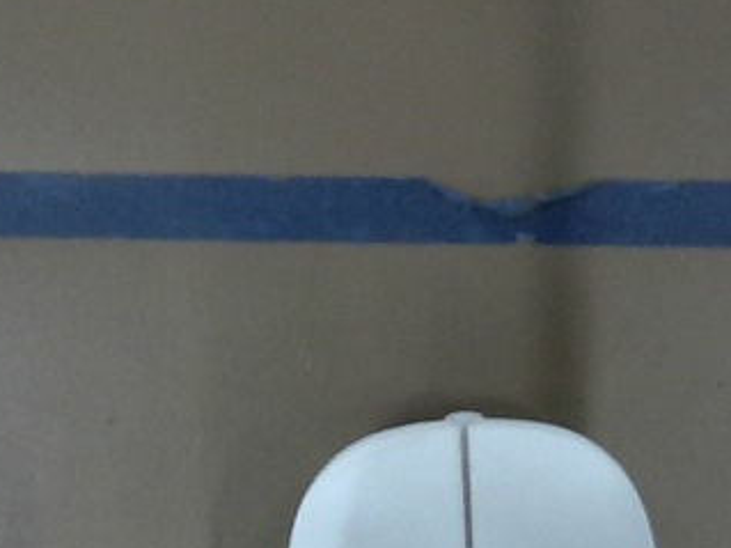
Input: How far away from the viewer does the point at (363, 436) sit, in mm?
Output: 169 millimeters.
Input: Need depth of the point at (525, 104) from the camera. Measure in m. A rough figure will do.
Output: It's about 0.16 meters away.
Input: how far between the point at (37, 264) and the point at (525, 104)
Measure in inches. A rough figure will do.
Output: approx 3 inches
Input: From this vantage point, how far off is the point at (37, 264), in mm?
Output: Close to 169 millimeters.
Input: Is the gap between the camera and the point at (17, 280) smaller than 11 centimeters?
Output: No
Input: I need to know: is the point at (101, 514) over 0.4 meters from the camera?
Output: No
